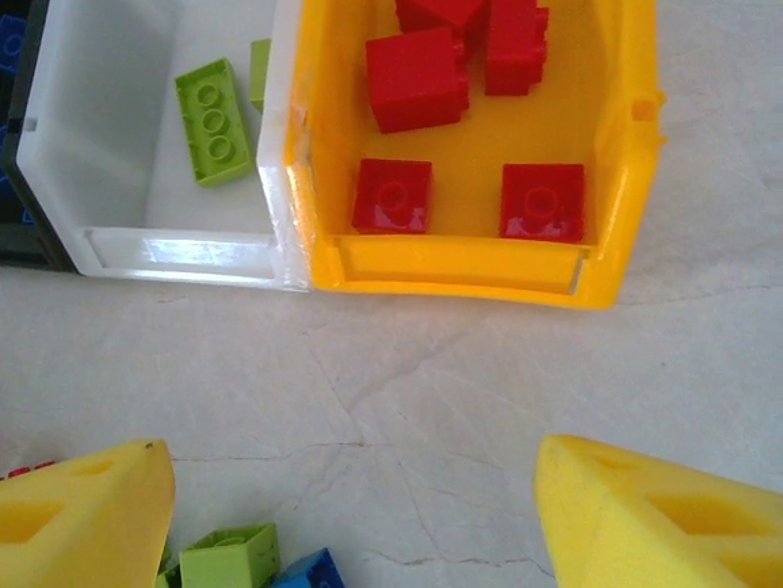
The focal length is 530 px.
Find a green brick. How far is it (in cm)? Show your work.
Location: (230, 558)
Edges: (179, 555), (279, 555)
Span in the image = 279 - 179 = 100 px
Physical span: about 4.4 cm
Depth = focal length * physical span / span in the image = 530 * 4.4 / 100 = 23.3 cm
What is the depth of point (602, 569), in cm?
7.0
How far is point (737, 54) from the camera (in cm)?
23.2
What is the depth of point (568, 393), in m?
0.23
